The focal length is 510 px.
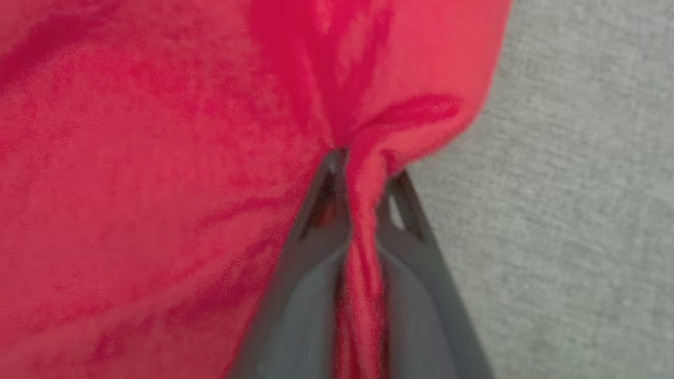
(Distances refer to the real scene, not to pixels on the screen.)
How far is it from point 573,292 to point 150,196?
3.90 inches

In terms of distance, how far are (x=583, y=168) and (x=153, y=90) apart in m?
0.105

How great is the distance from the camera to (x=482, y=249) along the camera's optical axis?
4.66 inches

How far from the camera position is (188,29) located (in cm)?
11.0

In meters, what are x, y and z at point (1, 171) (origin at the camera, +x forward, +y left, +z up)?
(0.114, 0.074, 0.004)

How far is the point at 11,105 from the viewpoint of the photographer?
11.5cm

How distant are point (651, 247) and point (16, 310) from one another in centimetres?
14.4

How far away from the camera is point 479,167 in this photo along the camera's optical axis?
12.1cm

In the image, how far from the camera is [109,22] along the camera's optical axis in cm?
11.1

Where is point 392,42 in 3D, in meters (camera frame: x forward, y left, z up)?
(0.098, -0.011, 0.030)

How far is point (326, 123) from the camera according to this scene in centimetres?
11.4

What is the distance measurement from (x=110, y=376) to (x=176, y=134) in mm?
52

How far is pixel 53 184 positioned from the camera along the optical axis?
114 mm

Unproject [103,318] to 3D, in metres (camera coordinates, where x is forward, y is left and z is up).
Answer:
(0.110, 0.049, -0.027)

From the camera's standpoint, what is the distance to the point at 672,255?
0.118 metres

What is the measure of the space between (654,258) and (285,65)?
0.100 metres

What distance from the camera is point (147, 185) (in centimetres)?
11.4

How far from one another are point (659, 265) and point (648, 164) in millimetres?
25
